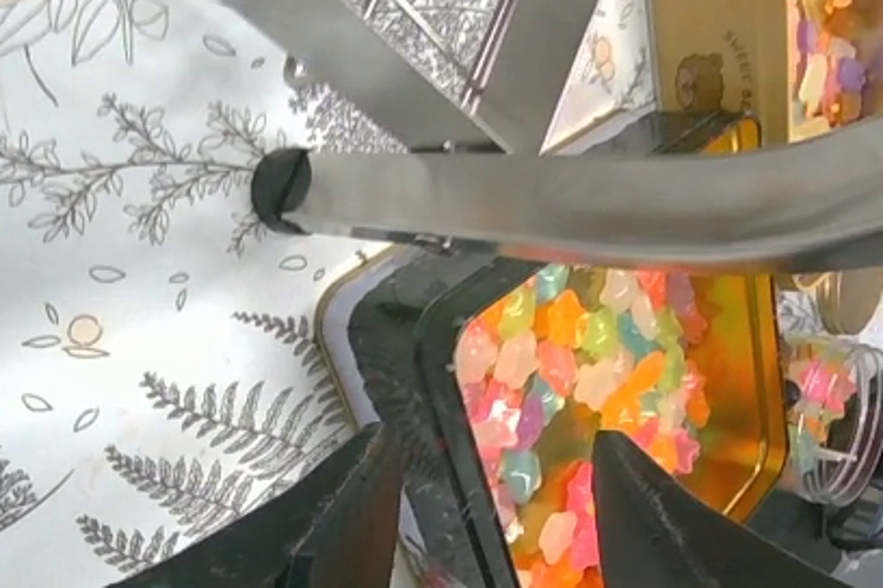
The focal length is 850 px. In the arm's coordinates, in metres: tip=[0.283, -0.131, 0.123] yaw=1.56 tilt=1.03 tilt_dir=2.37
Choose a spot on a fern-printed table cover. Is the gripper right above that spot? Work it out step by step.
Fern-printed table cover: pixel (78, 372)
Where the gripper would land: (191, 357)
Offset right in the picture ~ -0.028 m
Offset up in the picture ~ 0.001 m
Picture right, in the arm's axes = (cos(yaw), sin(yaw)) = (cos(1.56), sin(1.56)) = (0.011, 1.000)
Picture up, in the arm's axes = (-sin(yaw), cos(yaw)) = (-1.000, 0.011)
Move = offset right * picture right + offset up * picture up = -0.028 * (0.011, 1.000) + 0.001 * (-1.000, 0.011) = (-0.001, -0.028) m
Target = tip + move = (0.283, -0.131) + (-0.001, -0.028) = (0.282, -0.159) m
Length of the move = sqrt((-0.001)**2 + (-0.028)**2) = 0.028 m
Lined up (within 0.02 m)? 0.028 >= 0.02, so no
